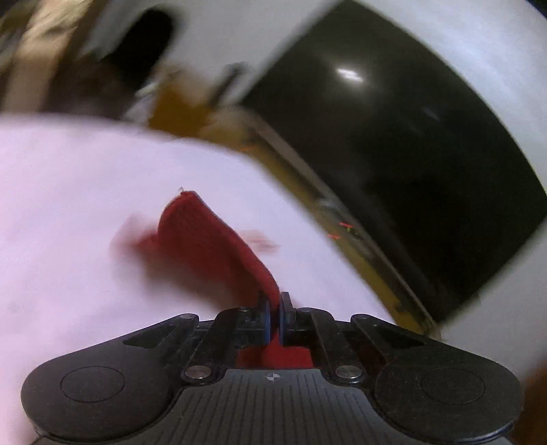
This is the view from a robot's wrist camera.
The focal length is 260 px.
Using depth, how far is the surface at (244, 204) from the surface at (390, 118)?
Roughly 660 mm

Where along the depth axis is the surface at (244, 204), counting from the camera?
Roughly 291 mm

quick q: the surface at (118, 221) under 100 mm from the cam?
No

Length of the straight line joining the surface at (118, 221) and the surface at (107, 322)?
Roughly 75 mm

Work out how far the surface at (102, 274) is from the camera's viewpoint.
Roughly 121 mm

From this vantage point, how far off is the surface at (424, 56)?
Roughly 579 mm

